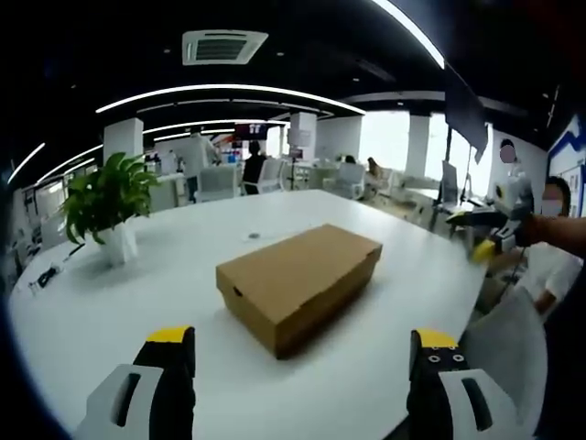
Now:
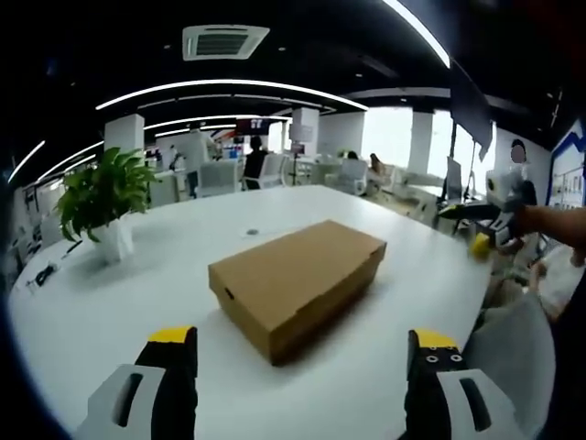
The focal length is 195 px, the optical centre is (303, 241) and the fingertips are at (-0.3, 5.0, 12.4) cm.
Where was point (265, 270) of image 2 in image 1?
[269, 270]
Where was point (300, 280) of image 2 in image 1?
[302, 278]
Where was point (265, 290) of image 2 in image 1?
[270, 287]
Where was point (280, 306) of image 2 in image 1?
[285, 301]
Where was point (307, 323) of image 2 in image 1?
[308, 318]
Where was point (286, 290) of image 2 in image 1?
[289, 287]
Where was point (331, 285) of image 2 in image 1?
[331, 283]
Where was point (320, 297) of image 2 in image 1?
[321, 294]
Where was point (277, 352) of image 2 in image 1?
[282, 345]
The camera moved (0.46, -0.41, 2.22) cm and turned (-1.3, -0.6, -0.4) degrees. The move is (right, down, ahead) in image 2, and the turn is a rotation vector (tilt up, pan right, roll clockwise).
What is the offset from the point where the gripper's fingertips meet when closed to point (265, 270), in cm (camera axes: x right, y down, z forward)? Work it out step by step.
Same point in image 1: (269, 270)
Lens distortion: small
Without the rotation = (269, 270) rotated by (1.3, 0.6, 0.4) degrees = (271, 265)
Shift in x = 271 − 265 = 6 px, too small to triangulate
Estimated depth ≈ 27.1 cm
Right of the camera = (x − centre x) × depth ÷ focal length = (265 − 303) × 27.1 ÷ 195 = -5.3 cm
Down from the camera = (y − centre y) × depth ÷ focal length = (270 − 241) × 27.1 ÷ 195 = 4.0 cm
Offset = (right, down, depth) − fingertips = (-5.3, 4.0, 27.1) − (-0.3, 5.0, 12.4) = (-5.0, -1.0, 14.7) cm
Between the fingers? no
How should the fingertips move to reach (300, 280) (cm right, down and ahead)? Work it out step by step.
Same point in image 1: (302, 278)
Lens distortion: small
Without the rotation = (302, 278) rotated by (1.3, 0.6, 0.4) degrees = (304, 273)
Shift in y = 273 − 280 = -7 px, too small to triangulate
Estimated depth ≈ 25.9 cm
Right of the camera = (x − centre x) × depth ÷ focal length = (300 − 303) × 25.9 ÷ 195 = -0.4 cm
Down from the camera = (y − centre y) × depth ÷ focal length = (280 − 241) × 25.9 ÷ 195 = 5.2 cm
Offset = (right, down, depth) − fingertips = (-0.4, 5.2, 25.9) − (-0.3, 5.0, 12.4) = (-0.1, 0.2, 13.5) cm
Between the fingers? no
